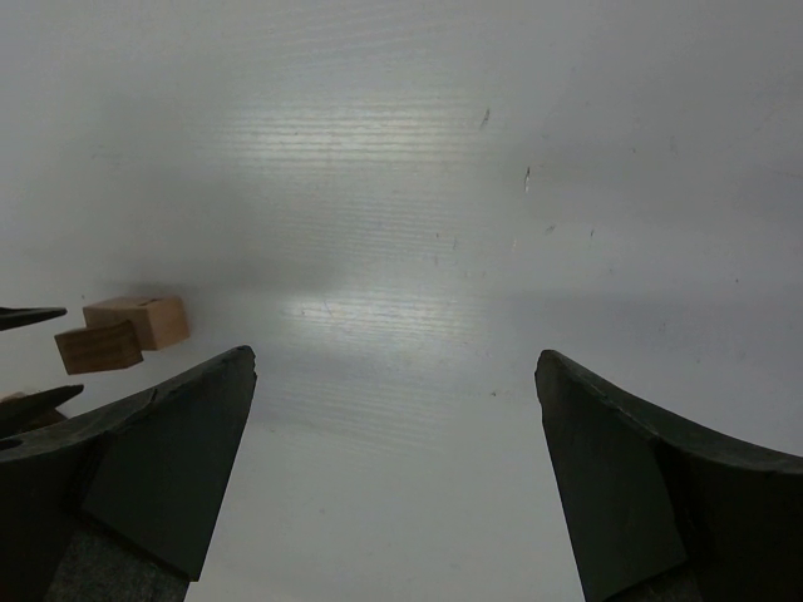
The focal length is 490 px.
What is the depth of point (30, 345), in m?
0.41
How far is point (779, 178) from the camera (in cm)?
21.4
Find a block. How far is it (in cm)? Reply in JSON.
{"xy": [95, 348], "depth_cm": 31.9}
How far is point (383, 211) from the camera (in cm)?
27.9
